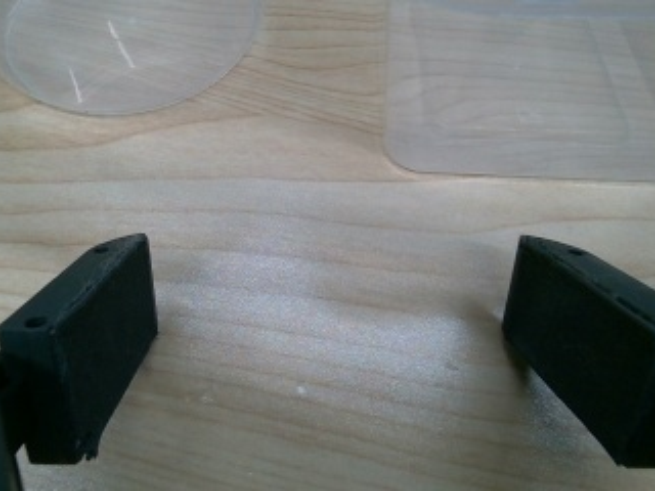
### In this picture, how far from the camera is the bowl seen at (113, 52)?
The camera is 13.8 centimeters from the bowl seen at (113, 52).

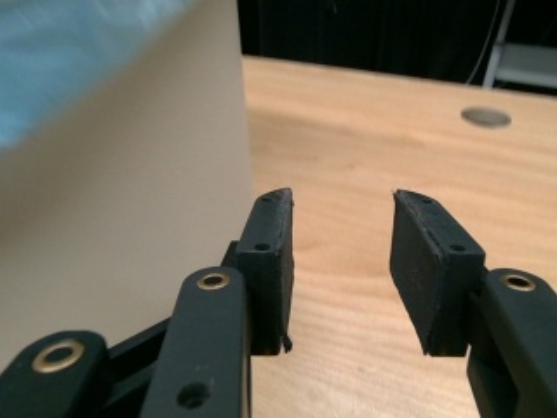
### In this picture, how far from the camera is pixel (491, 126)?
The camera is 35.6 centimeters from pixel (491, 126).

